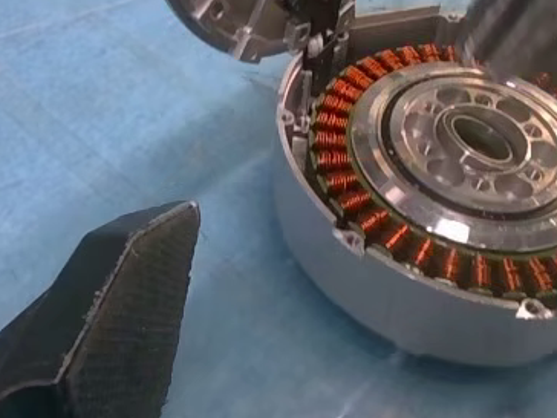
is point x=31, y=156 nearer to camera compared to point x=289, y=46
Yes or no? No
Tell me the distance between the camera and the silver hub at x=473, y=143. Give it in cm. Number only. 13.7
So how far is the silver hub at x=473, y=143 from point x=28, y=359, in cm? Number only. 10.6
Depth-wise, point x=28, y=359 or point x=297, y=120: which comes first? point x=28, y=359
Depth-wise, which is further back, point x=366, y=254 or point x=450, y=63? point x=450, y=63
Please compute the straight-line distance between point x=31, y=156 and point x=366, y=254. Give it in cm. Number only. 9.6
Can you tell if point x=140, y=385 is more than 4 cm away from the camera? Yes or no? Yes
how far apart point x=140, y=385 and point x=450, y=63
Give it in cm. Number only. 11.0
